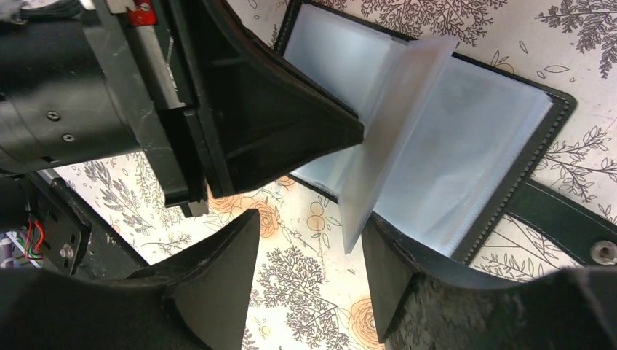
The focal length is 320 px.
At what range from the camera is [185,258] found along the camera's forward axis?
0.087m

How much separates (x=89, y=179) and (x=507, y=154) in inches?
13.63

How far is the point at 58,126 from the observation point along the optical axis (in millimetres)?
109

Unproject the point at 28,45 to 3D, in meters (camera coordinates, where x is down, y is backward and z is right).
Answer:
(-0.043, -0.102, -0.092)

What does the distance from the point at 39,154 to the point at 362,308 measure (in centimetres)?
18.9

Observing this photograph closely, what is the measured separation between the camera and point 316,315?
0.223 metres

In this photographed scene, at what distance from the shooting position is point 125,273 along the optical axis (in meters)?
0.301

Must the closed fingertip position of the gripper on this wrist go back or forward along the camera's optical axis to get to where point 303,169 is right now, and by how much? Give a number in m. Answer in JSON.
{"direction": "forward", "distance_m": 0.058}

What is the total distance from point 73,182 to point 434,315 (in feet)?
1.202

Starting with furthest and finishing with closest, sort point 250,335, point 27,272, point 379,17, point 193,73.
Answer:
point 250,335, point 379,17, point 193,73, point 27,272

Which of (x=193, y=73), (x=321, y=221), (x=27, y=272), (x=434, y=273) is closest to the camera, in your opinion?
(x=27, y=272)

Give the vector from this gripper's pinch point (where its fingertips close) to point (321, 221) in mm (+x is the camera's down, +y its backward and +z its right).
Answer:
(10, -60, 7)

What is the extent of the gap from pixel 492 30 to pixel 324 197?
129 mm

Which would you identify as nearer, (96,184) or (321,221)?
(321,221)

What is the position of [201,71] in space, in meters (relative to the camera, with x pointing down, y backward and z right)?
(-0.038, -0.110, -0.039)

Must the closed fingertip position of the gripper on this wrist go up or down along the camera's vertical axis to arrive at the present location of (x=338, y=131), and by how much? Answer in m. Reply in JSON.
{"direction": "up", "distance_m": 0.043}

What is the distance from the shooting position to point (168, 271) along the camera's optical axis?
0.247 ft

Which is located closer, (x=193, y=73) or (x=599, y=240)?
(x=193, y=73)

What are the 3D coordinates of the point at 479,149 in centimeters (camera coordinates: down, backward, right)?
(-1.6, -16.5, 8.9)

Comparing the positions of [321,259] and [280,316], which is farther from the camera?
[280,316]

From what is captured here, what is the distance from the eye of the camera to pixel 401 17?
0.170 m

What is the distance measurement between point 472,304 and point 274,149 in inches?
4.82

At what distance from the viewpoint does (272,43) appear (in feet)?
0.663

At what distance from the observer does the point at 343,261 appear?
208 millimetres

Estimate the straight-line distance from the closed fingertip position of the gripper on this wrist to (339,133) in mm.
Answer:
47

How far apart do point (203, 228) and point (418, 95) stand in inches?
7.70

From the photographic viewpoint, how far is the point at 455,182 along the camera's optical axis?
0.566 ft
